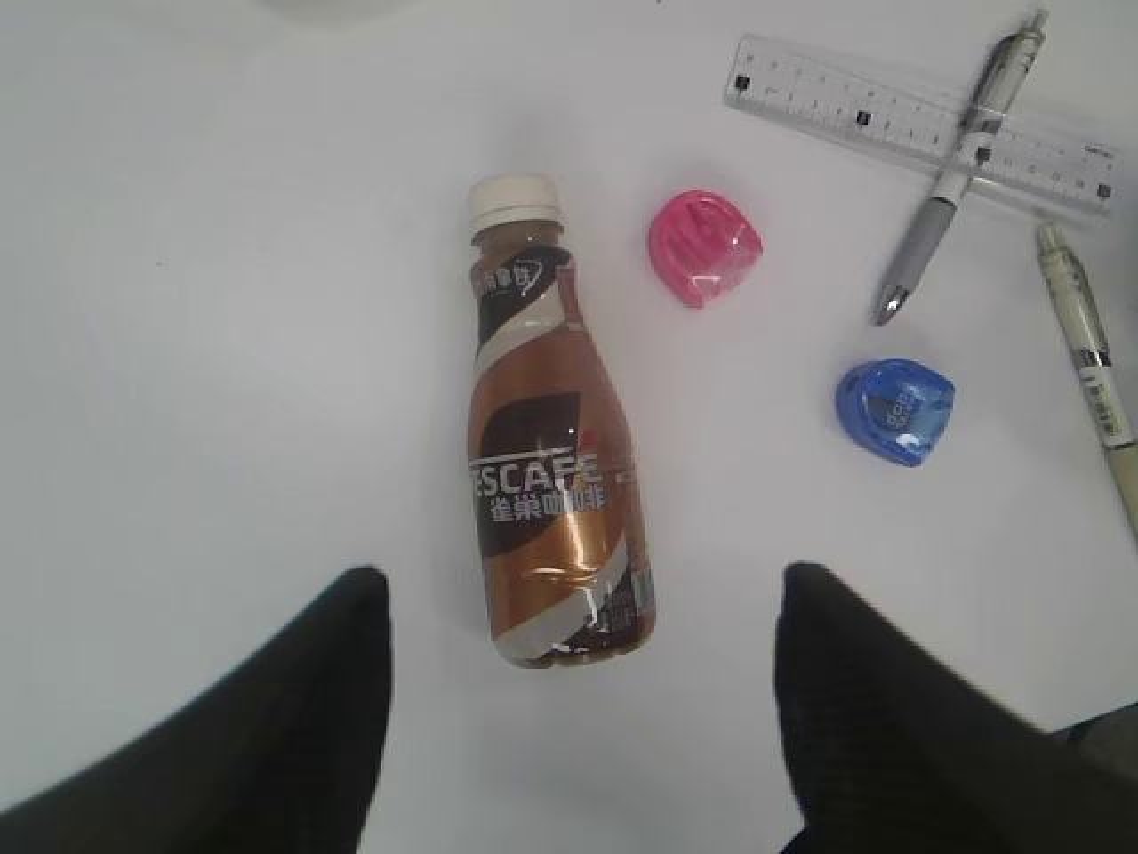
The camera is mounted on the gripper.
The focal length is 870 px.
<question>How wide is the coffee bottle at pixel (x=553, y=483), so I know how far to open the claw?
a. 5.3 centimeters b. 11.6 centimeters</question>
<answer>a.</answer>
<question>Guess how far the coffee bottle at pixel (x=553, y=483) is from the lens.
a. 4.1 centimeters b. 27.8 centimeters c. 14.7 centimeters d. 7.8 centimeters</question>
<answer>b.</answer>
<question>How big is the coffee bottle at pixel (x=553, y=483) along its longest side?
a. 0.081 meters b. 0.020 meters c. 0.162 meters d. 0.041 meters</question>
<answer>c.</answer>
